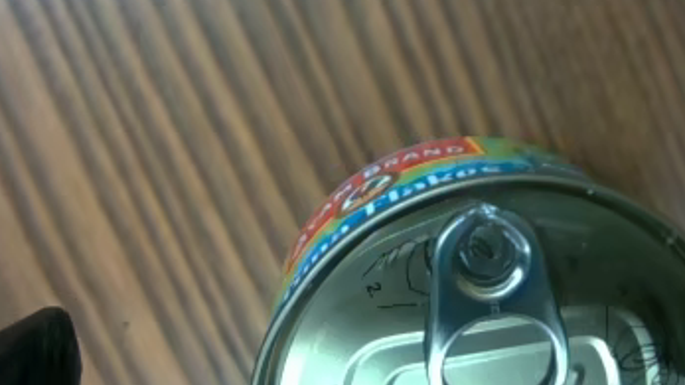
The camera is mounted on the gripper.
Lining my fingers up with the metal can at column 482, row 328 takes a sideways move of 0.014 m to the right.
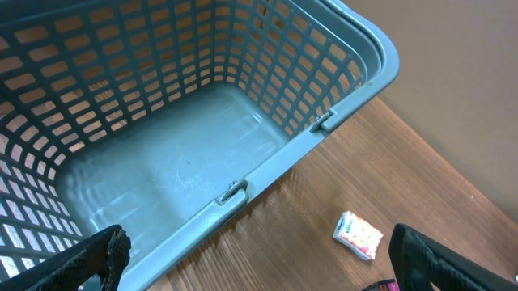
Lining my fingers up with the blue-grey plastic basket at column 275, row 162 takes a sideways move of 0.013 m to the right.
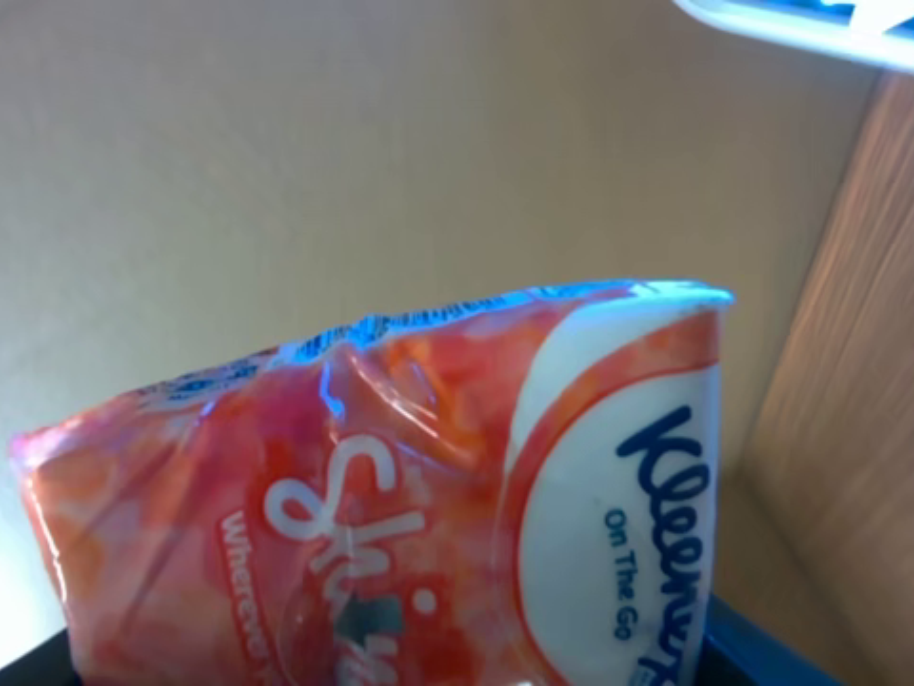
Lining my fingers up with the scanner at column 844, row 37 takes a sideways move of 0.079 m to the right.
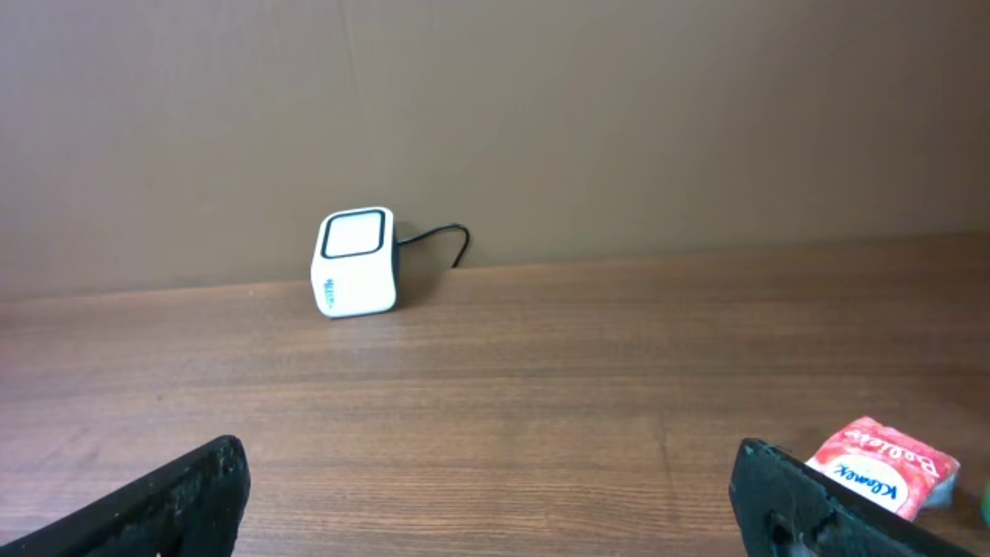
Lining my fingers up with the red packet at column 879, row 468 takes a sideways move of 0.204 m to the right.
